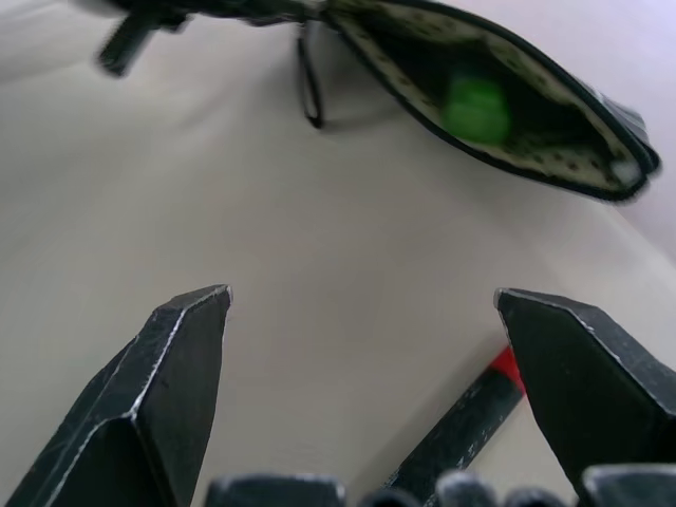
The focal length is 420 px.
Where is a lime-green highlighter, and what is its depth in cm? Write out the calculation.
Position in the image: (476, 106)
Opposite edges: (470, 143), (484, 78)
Apparent size = sqrt((484 - 470)^2 + (143 - 78)^2) = 66 px
Physical size: about 3.0 cm
Distance from the camera = focal length * physical size / apparent size = 420 * 3.0 / 66 = 19.1 cm
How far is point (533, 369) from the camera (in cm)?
8.5
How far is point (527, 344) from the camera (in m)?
0.087
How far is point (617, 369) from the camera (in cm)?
6.2
